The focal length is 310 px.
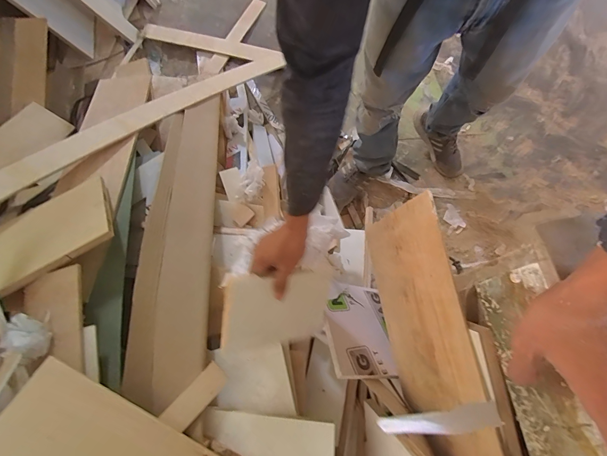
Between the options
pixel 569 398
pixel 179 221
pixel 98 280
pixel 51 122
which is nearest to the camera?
pixel 569 398

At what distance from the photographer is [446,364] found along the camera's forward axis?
454 millimetres

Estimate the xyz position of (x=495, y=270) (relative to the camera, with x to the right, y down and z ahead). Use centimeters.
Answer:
(23.0, 5.1, 37.0)

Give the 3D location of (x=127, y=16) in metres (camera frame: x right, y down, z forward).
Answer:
(-0.790, -0.950, 1.392)

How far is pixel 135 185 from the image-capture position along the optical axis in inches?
33.56

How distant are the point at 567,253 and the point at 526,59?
494 millimetres

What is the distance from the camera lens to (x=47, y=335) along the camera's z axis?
0.563 metres

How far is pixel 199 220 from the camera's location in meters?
0.788

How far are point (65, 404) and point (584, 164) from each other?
1680 millimetres

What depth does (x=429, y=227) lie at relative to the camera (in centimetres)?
46.0

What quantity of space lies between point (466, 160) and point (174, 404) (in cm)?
121.8

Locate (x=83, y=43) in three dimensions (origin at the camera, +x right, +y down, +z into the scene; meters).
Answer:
(-0.956, -0.801, 1.347)

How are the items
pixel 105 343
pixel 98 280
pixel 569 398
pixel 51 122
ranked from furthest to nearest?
pixel 51 122 → pixel 98 280 → pixel 105 343 → pixel 569 398

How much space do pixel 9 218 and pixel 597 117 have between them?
201.1 centimetres

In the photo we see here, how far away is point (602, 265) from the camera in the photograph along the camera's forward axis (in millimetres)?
236

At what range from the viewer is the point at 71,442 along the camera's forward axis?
1.588 feet

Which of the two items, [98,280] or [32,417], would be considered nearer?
[32,417]

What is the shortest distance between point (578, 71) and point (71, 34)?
82.61 inches

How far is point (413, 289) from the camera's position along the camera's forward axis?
19.80 inches

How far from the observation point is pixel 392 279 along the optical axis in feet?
1.868

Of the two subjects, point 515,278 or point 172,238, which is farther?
point 172,238

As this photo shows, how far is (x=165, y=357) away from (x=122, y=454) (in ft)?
0.489

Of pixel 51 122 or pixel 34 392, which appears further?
pixel 51 122
